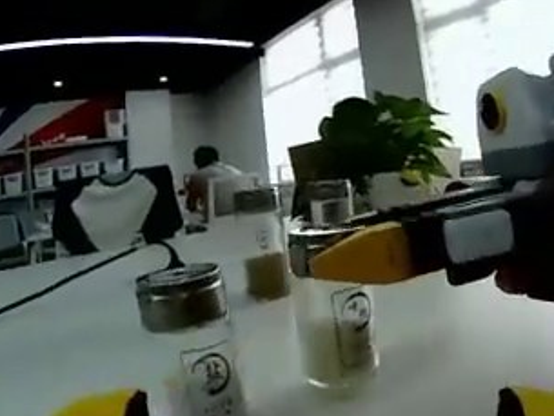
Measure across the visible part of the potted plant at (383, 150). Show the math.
Physical size: about 35.0 cm
Edge pixels: (320, 150), (438, 150)
Size in the image = 438 - 320 = 118 px
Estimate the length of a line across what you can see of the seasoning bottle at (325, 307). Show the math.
Physical size: about 4.4 cm
Edge pixels: (294, 310), (374, 303)
Size in the image = sqrt((374 - 294)^2 + (310 - 303)^2) = 80 px
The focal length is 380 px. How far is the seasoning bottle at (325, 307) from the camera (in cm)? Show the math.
Distance = focal length * physical size / size in the image = 380 * 4.4 / 80 = 20.9 cm
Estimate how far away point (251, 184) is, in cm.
287.8
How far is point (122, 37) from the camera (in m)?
3.092
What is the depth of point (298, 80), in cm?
391.0
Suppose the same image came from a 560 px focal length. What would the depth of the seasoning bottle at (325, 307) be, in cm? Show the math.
Distance = focal length * physical size / size in the image = 560 * 4.4 / 80 = 30.8 cm
